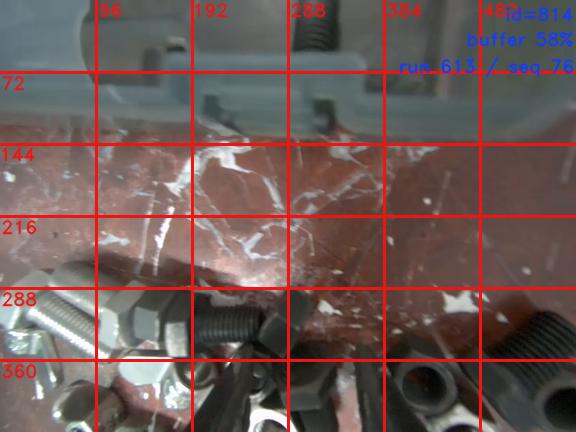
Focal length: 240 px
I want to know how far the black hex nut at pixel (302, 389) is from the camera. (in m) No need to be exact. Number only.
0.08
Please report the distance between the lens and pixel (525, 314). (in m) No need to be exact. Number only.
0.08
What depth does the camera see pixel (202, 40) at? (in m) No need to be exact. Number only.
0.10
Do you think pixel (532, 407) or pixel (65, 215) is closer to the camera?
pixel (532, 407)
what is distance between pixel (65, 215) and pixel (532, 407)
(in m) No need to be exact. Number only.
0.20
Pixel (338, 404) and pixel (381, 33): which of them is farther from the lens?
pixel (338, 404)
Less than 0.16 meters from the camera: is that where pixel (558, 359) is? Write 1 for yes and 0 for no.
1
